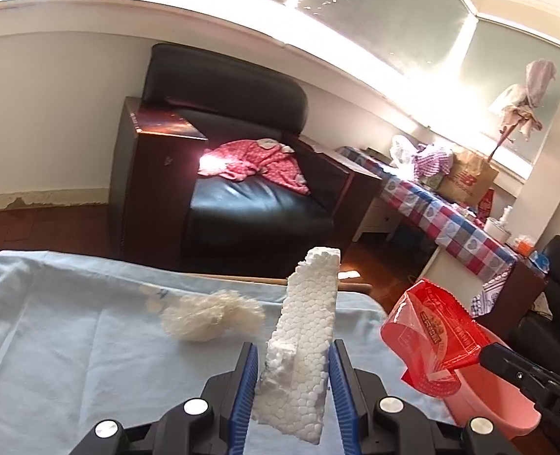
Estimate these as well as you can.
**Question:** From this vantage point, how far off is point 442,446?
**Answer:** 52 millimetres

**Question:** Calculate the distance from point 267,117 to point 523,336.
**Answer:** 1561 millimetres

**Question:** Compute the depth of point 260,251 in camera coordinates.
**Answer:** 988 millimetres

